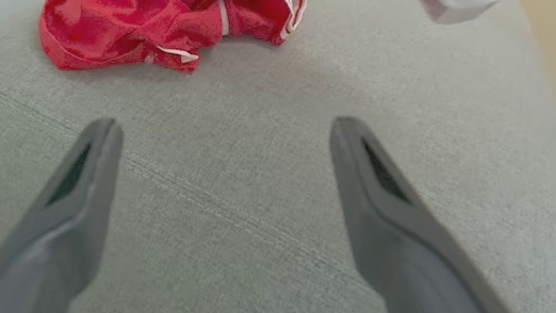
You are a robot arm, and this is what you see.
What is the distance between the camera and the seat at pixel (222, 284)?
[A] 12.5 inches
[B] 17.8 inches
[A]
Depth reading at point (68, 81)?
[A] 13.6 inches
[B] 22.0 inches
[A]
Does point (239, 254) appear closer to the camera than point (343, 69) in this picture?
[A] Yes
[B] No
[A]
Could you check if point (63, 134) is closer to the camera than 30 inches?
[A] Yes
[B] No
[A]
